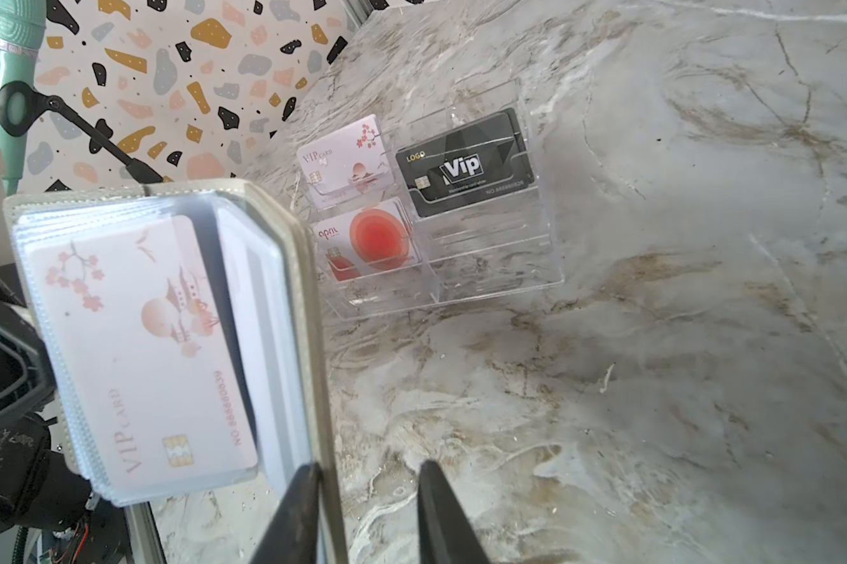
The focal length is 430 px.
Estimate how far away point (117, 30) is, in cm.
63.4
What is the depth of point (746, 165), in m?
0.28
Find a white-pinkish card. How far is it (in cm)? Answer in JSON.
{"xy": [347, 159], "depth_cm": 37.5}
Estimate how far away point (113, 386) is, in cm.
14.8
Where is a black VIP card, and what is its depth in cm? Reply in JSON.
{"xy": [466, 170], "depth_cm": 32.1}
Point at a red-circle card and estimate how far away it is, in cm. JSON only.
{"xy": [371, 242], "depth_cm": 36.7}
